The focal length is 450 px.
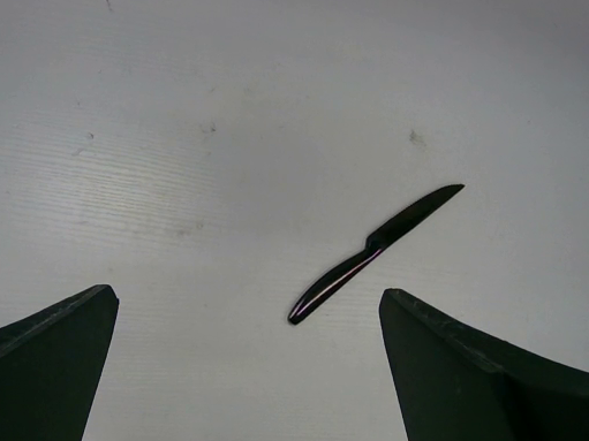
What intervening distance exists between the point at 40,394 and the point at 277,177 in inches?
11.79

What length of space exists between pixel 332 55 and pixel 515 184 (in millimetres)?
223

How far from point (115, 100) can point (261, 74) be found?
12.5 cm

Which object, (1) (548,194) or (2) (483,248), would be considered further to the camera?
(1) (548,194)

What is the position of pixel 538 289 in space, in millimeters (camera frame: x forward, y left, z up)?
(450, -238, -68)

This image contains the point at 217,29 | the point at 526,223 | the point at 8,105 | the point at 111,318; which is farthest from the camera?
the point at 526,223

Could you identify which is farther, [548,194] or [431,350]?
[548,194]

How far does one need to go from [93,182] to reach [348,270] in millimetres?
216

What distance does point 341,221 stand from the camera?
0.393 m

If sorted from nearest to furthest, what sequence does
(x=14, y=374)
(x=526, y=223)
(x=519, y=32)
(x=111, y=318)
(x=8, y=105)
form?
(x=14, y=374) → (x=111, y=318) → (x=8, y=105) → (x=526, y=223) → (x=519, y=32)

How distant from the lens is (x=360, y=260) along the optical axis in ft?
1.273

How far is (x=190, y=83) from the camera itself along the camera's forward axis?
0.374m

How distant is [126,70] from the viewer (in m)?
0.358

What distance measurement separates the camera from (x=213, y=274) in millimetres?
349

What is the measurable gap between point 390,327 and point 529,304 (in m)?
0.363

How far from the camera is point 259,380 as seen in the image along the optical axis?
1.127 ft

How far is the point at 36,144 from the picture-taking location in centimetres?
32.5

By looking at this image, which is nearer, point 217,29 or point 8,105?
point 8,105

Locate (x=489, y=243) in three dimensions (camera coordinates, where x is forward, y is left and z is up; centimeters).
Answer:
(44.0, -18.5, -2.2)

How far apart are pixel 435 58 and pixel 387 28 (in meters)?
0.056

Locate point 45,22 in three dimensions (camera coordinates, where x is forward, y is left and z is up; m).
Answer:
(0.345, 0.194, 0.155)

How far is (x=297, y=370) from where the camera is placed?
0.355 metres

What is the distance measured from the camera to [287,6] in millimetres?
419
